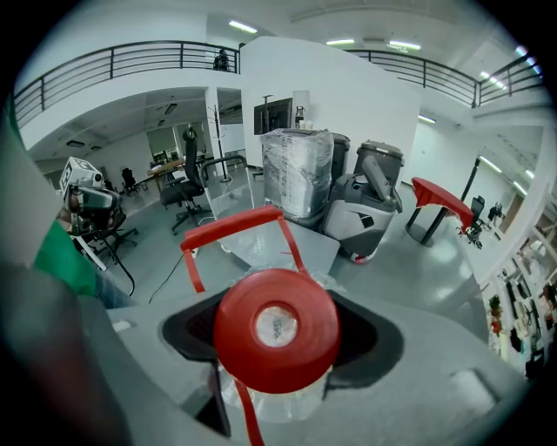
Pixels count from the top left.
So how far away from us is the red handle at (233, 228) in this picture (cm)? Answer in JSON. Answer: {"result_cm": 12.6}
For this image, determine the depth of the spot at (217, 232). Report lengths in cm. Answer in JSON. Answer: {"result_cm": 12.2}
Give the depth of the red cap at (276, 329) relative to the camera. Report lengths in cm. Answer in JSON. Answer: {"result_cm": 7.9}
